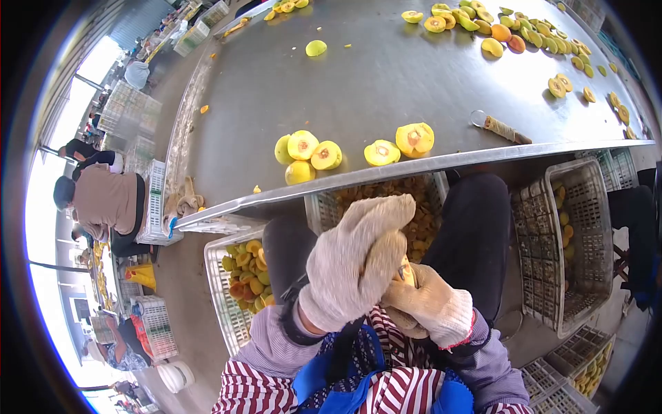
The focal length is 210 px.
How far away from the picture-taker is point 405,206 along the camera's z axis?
18.2 centimetres

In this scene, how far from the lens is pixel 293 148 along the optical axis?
393 mm

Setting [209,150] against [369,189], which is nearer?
[209,150]

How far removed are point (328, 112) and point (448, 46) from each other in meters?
0.375

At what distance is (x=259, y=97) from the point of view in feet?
1.673

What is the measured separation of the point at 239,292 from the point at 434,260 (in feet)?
2.174

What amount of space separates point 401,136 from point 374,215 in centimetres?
22.7

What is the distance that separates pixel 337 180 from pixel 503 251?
300 millimetres

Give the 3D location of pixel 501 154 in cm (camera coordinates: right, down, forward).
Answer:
(26.0, -9.3, 28.3)

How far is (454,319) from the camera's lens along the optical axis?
0.181 metres

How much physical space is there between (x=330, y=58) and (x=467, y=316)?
622 mm

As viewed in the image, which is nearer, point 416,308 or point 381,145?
point 416,308

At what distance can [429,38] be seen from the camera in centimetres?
40.0

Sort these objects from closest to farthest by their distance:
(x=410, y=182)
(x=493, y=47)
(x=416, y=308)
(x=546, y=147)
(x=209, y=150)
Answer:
1. (x=416, y=308)
2. (x=546, y=147)
3. (x=493, y=47)
4. (x=209, y=150)
5. (x=410, y=182)

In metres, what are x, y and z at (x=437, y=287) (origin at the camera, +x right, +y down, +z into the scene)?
(0.093, 0.082, 0.195)

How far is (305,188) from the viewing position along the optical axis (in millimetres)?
364

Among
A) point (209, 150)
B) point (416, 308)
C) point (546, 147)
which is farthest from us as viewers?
point (209, 150)

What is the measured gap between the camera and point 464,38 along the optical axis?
0.373 meters

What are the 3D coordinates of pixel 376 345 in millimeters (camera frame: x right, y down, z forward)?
(41, 198, 258)

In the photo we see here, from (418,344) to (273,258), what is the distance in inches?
13.20

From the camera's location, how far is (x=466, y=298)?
0.647ft

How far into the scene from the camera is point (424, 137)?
0.330 metres

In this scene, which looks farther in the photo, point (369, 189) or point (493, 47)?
point (369, 189)
